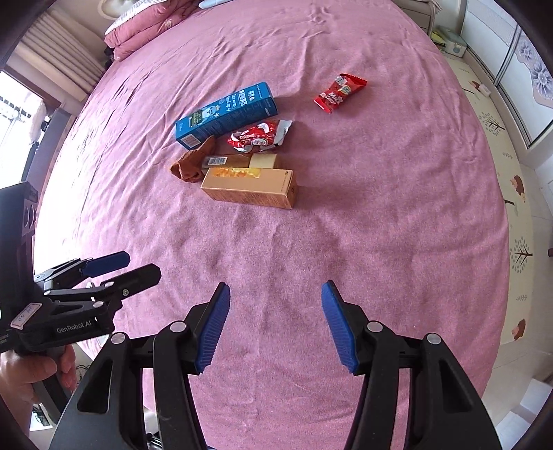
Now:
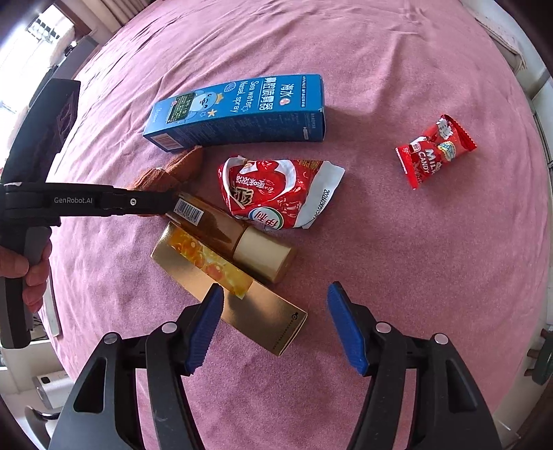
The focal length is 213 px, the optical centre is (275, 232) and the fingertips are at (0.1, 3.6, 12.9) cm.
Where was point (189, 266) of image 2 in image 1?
[227, 179]
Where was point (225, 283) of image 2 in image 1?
[248, 175]
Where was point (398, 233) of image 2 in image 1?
[331, 136]
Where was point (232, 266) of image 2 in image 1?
[250, 168]
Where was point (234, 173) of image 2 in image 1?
[238, 135]
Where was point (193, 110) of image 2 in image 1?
[204, 117]
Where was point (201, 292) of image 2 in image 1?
[236, 186]
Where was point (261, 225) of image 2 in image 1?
[258, 147]
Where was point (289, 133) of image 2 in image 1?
[258, 114]
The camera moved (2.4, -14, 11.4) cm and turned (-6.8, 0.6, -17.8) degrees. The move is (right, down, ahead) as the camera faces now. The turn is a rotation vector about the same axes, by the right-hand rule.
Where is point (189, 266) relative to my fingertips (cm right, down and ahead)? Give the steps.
Match in image 1: (227, 179)
Lens distortion: small
Without the rotation = (227, 179) rotated by (6.8, -0.6, 17.8) degrees = (246, 138)
Shift in y = 138 − 266 = -128 px
Pixels from centre = 138 − 232 = -94 px
Depth = (focal length × move down − pixels from centre × move ahead) / shift = (213 × (-14) − (-94) × 11.4) / (-128) = (-2982 − (-1071.6)) / (-128) = -1910.4 / (-128) = 14.9 cm
Right of the camera ≈ -6.4 cm
Down from the camera ≈ 2.5 cm
Offset = (right, down, depth) − fingertips = (-6.4, 2.5, 14.9) − (0.1, 3.6, 12.9) = (-6.5, -1.1, 2.0) cm
Would closing now pinch that exact spot? no
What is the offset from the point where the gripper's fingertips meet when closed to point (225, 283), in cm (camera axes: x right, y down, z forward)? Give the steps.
Match in image 1: (248, 175)
Lens distortion: small
Without the rotation = (248, 175) rotated by (6.8, -0.6, 17.8) degrees = (268, 141)
Shift in y = 141 − 283 = -142 px
Pixels from centre = 141 − 232 = -91 px
Depth = (focal length × move down − pixels from centre × move ahead) / shift = (213 × (-14) − (-91) × 11.4) / (-142) = (-2982 − (-1037.4)) / (-142) = -1944.6 / (-142) = 13.7 cm
Right of the camera = (x − centre x) × depth / focal length = (225 − 275) × 13.7 / 213 = -3.2 cm
Down from the camera = (y − centre y) × depth / focal length = (283 − 232) × 13.7 / 213 = 3.3 cm
Offset = (right, down, depth) − fingertips = (-3.2, 3.3, 13.7) − (0.1, 3.6, 12.9) = (-3.3, -0.3, 0.8) cm
Would closing now pinch that exact spot? maybe
